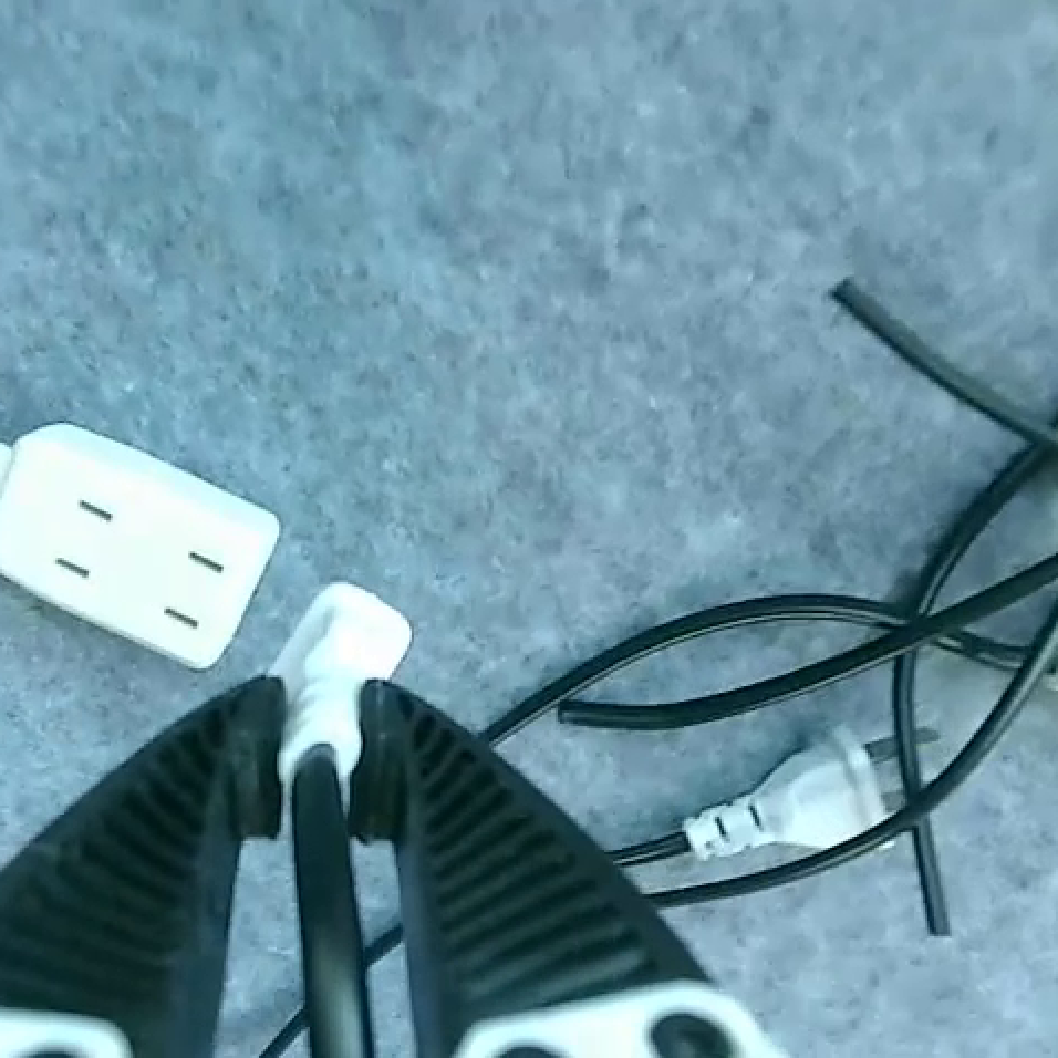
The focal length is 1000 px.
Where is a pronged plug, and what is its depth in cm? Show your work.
Pixel: (808, 784)
Opposite edges: (725, 855), (895, 753)
Span in pixels = √((895 - 725)² + (855 - 753)²) = 198 px
Actual span ≈ 4.0 cm
Distance from the camera = focal length × actual span / span in pixels = 1000 × 4.0 / 198 = 20.2 cm
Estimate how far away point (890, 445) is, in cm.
18.9
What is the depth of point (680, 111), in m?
0.175
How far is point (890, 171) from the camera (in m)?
0.177
